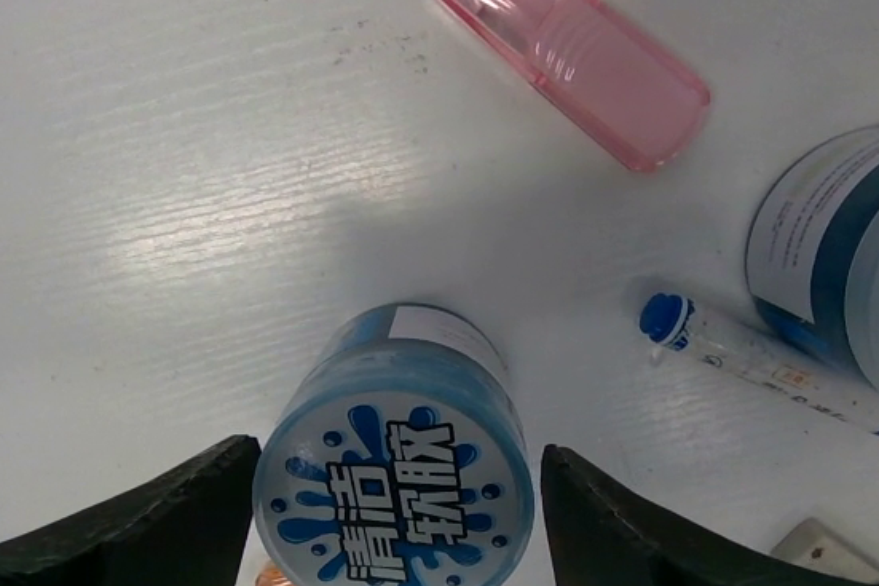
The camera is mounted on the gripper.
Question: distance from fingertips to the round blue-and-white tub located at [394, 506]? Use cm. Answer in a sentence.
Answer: Measured at the fingertips, my distance to the round blue-and-white tub located at [394, 506] is 1.5 cm.

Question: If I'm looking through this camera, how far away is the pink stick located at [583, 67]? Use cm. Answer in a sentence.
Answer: The pink stick located at [583, 67] appears at a camera distance of 16.0 cm.

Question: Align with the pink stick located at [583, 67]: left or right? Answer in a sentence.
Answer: In the photo, the pink stick located at [583, 67] is found to the right of the gripper.

